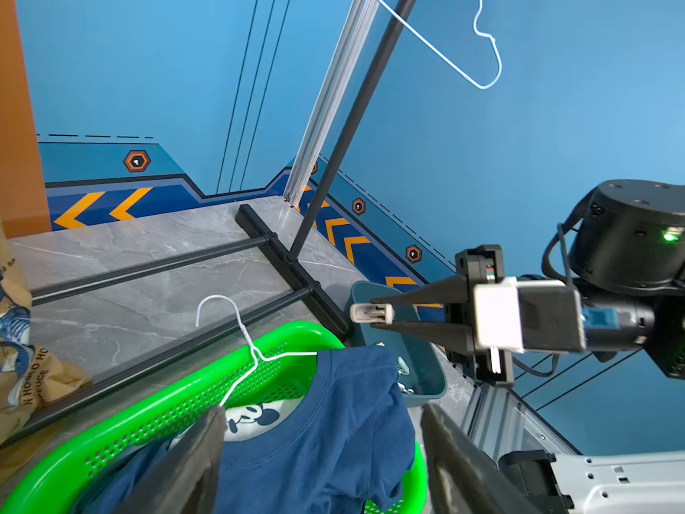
> Suppose the image were accidentally flipped left-to-right. On which side of centre would the green basket at (x=50, y=489) then be, right or left?
Options: left | right
right
> Rotating the image by a half turn, which half holds the green basket at (x=50, y=489), left or right?
Options: left | right
right
